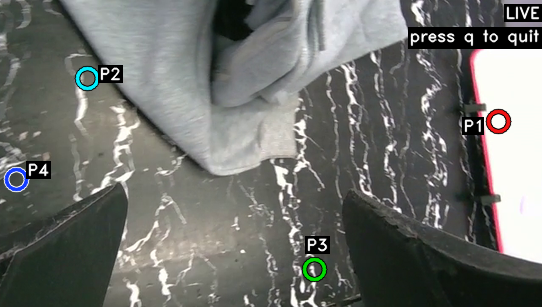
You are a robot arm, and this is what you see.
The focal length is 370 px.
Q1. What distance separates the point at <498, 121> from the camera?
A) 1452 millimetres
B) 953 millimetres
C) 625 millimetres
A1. C

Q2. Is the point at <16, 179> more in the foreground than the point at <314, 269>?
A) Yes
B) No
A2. A

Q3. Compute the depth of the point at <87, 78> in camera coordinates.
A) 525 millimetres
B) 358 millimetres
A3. B

